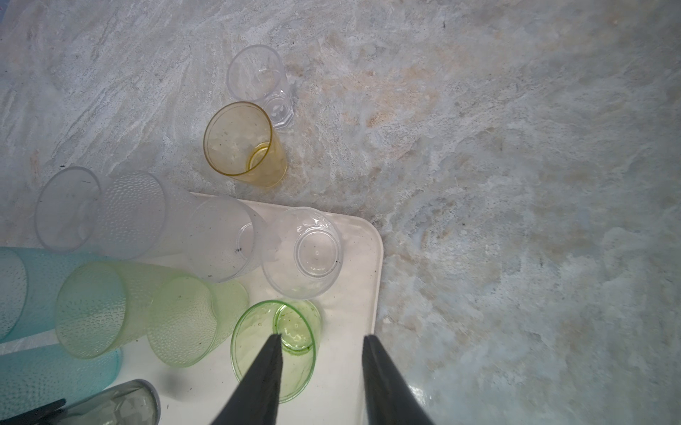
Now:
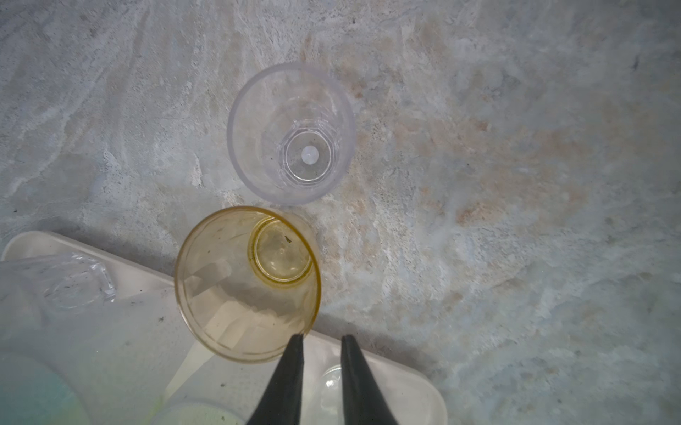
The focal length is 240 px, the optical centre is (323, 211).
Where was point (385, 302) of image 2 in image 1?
[333, 184]
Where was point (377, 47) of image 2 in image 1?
[307, 51]
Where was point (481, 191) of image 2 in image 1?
[378, 106]
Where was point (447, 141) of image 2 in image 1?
[352, 85]
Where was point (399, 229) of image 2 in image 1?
[334, 138]
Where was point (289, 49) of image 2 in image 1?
[262, 63]
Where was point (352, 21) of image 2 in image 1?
[292, 43]
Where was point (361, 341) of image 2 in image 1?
[322, 213]
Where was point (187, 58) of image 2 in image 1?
[209, 80]
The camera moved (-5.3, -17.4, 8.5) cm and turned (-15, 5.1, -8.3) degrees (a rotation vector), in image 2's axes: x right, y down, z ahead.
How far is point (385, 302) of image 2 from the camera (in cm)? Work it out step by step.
Same point in image 1: (333, 184)
Lens distortion: small
Without the rotation = (333, 184) rotated by (15, -5.1, 8.3) degrees = (320, 117)
Shift in y = 117 - 302 = -185 px
Pixels from centre = 117 - 211 = -94 px
Depth = (focal length * move down - pixels from centre * move ahead) / shift = (240 * (-17.4) - (-94) * 8.5) / (-185) = (-4176 - (-799)) / (-185) = -3377 / (-185) = 18.3 cm
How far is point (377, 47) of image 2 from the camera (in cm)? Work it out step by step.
Same point in image 1: (307, 51)
Lens distortion: small, but non-square pixels can throw off triangulation
Depth by eye: about 18.0 cm
